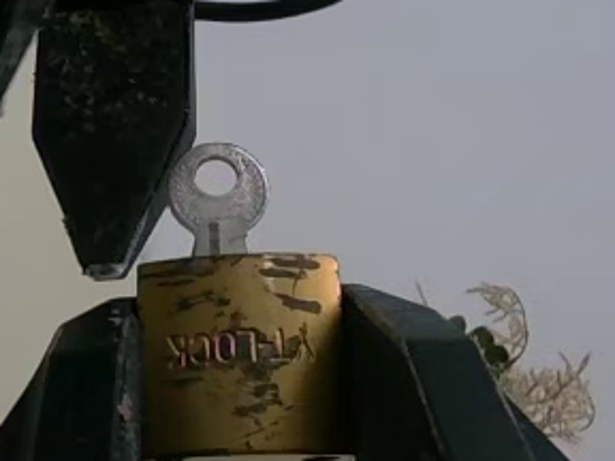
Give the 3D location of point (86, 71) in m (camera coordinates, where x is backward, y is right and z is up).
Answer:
(-0.131, -0.035, 0.025)

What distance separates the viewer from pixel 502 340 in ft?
2.209

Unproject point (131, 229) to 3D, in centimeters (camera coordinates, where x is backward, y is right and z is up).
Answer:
(-12.4, -2.6, 0.0)

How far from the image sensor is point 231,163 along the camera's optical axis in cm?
11.8

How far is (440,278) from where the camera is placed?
0.684 metres

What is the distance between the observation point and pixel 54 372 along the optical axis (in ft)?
0.250

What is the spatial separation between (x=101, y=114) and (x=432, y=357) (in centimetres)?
7.1

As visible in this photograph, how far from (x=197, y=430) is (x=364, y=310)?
0.075 ft

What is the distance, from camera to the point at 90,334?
8.4cm

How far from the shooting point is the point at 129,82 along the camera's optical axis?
0.430 feet

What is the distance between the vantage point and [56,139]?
12.7 centimetres

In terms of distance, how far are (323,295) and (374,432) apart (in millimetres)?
19

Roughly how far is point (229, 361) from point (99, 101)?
0.181 feet

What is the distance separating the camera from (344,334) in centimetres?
10.1

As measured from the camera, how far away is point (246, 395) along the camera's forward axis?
0.305 ft

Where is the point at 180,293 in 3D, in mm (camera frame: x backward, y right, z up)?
(-97, -15, -7)
